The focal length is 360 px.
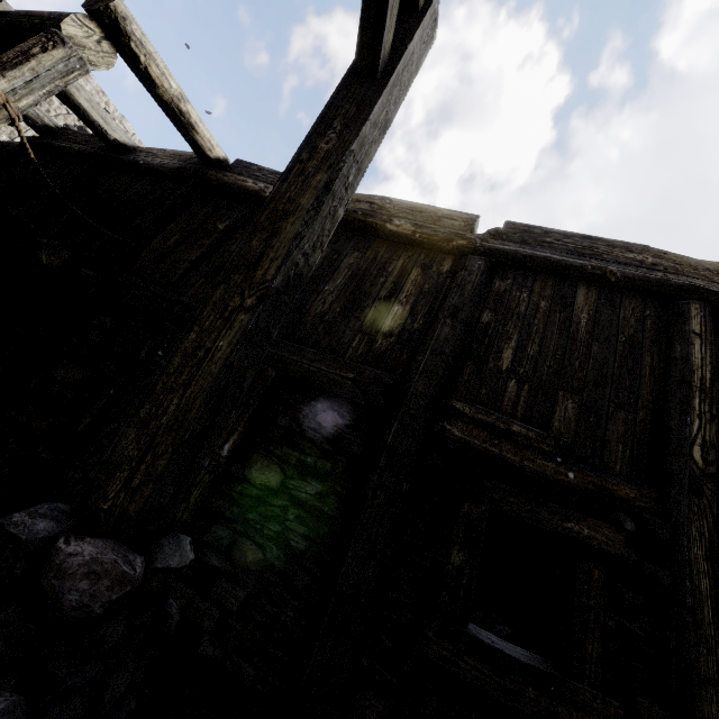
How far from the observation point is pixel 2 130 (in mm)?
13086

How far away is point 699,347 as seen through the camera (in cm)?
361

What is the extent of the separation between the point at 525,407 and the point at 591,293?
175 centimetres

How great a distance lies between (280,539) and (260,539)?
185 mm

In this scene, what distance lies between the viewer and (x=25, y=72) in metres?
3.68

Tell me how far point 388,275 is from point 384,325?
81 centimetres

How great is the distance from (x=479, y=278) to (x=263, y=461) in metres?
3.25

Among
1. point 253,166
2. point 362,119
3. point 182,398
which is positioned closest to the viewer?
point 182,398

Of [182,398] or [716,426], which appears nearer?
[182,398]

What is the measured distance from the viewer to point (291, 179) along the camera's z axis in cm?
191

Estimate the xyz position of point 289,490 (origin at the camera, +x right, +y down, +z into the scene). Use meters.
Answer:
(-0.66, 1.23, 3.38)

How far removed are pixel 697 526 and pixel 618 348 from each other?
1741 millimetres

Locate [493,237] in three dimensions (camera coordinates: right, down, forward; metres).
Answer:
(1.92, -1.74, 5.13)

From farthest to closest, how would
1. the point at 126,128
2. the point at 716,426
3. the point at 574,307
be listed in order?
the point at 126,128 → the point at 574,307 → the point at 716,426

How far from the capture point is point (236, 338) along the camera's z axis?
1.61 metres

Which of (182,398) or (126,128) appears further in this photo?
(126,128)

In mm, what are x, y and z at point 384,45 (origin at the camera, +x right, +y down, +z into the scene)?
(144, -1791, 2051)

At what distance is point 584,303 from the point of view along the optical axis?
4.16 m

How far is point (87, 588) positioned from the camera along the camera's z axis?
119 centimetres

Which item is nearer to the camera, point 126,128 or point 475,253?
point 475,253

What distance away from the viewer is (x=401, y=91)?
2.34m

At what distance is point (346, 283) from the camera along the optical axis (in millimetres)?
4695

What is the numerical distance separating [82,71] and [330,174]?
14.3 ft
